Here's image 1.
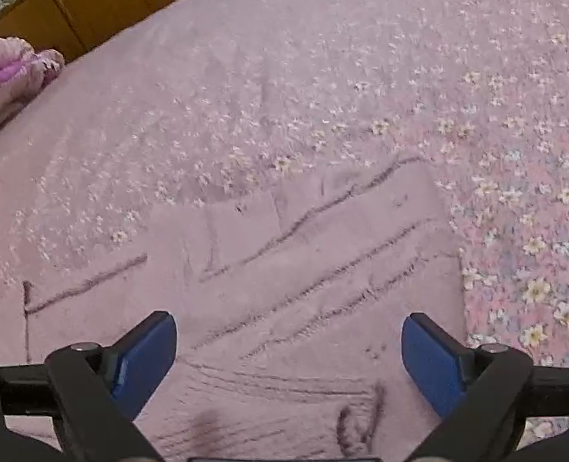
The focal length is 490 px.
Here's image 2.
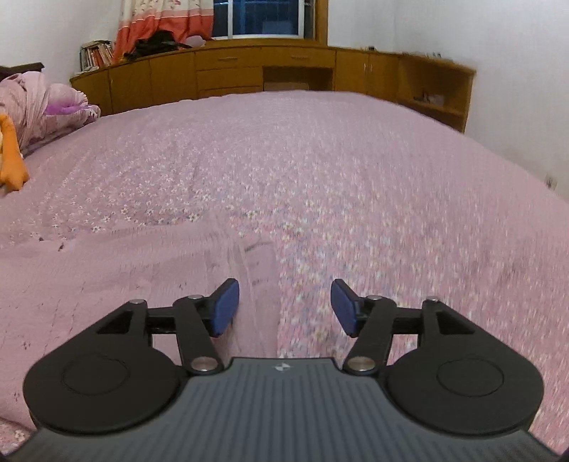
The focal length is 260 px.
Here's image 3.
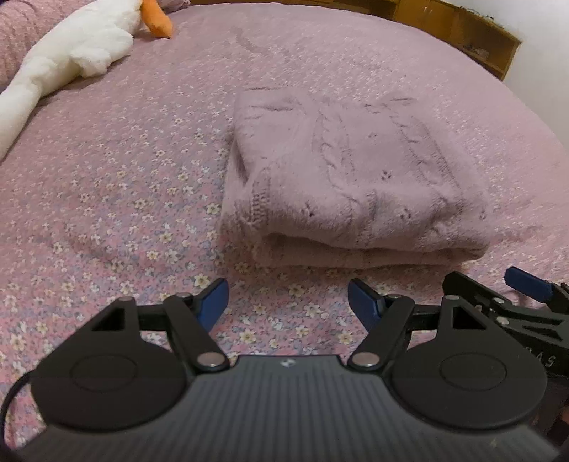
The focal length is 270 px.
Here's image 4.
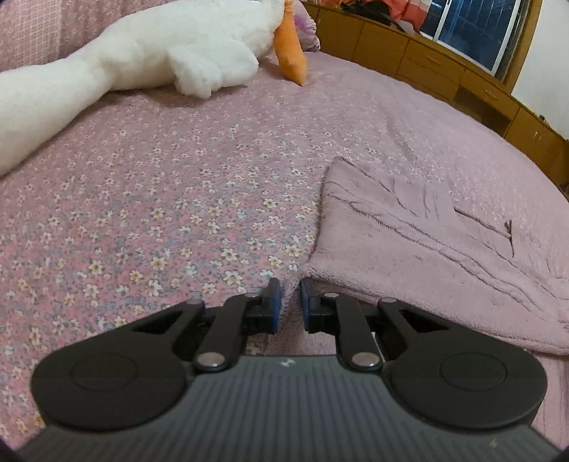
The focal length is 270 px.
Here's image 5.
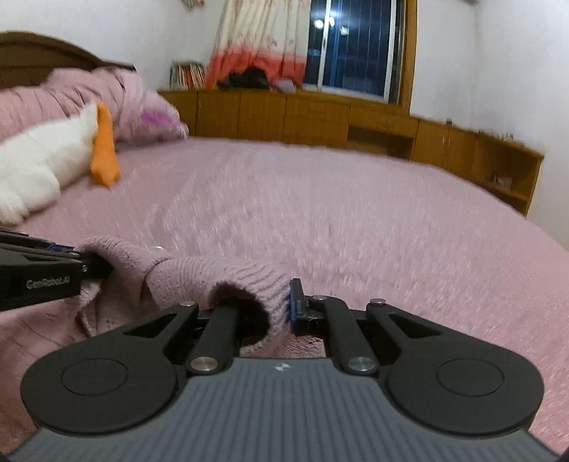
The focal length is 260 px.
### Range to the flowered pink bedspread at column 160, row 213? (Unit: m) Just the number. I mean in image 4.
0.192

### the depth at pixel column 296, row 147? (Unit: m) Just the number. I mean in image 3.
0.169

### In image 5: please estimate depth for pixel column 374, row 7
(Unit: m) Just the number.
2.156

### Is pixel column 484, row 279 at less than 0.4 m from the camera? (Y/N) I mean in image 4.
Y.

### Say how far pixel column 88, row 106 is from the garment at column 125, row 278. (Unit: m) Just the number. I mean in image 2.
1.487

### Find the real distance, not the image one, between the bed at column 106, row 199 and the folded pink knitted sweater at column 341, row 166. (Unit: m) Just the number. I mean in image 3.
0.200

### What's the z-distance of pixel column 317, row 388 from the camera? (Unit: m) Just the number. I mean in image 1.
0.185

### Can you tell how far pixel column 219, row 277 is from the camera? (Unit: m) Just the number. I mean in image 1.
0.270

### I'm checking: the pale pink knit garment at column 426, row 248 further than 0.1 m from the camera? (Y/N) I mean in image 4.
Y.

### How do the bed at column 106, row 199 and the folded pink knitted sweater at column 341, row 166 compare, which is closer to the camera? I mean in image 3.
folded pink knitted sweater

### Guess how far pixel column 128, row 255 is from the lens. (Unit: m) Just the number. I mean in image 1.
0.341

